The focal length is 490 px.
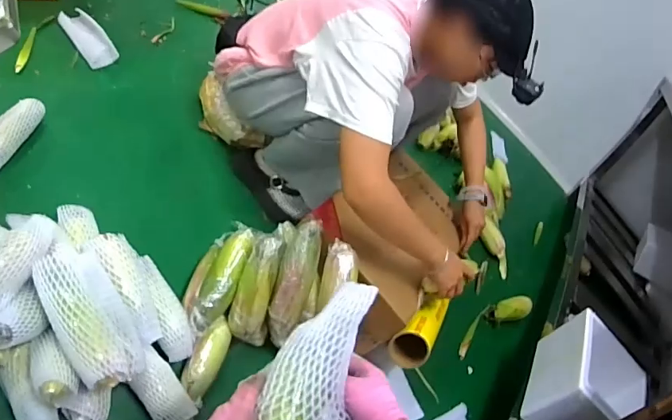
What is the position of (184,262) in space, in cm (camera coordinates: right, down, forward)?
(-29.6, 11.1, 94.6)

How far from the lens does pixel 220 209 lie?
1.105 m

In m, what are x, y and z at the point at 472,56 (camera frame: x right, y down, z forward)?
(0.268, -0.267, 0.866)

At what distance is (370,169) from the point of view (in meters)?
0.845

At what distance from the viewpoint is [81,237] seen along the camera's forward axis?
81.1 cm

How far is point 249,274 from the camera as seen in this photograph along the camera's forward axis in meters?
0.859

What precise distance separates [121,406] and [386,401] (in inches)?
18.01

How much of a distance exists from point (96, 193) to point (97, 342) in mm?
415

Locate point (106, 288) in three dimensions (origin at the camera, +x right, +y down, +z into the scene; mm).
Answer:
(-352, 138, 715)

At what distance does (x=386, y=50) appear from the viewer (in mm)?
843

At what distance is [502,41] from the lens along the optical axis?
2.658 ft

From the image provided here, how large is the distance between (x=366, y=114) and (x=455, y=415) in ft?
2.576

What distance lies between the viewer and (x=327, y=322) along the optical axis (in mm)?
550

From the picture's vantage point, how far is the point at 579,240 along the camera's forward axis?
1708 millimetres

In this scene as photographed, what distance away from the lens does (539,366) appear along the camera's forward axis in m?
1.129
